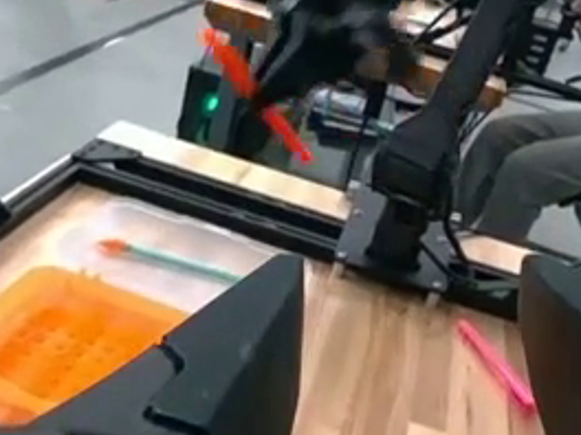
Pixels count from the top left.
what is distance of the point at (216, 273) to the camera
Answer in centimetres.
Its depth is about 74.7 cm.
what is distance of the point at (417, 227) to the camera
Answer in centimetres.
Its depth is about 78.0 cm.
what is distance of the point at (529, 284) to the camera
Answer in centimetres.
Its depth is about 10.0 cm.
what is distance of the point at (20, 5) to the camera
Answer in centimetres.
Its depth is about 426.1 cm.
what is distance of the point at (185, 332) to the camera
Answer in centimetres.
Its depth is about 7.8 cm.
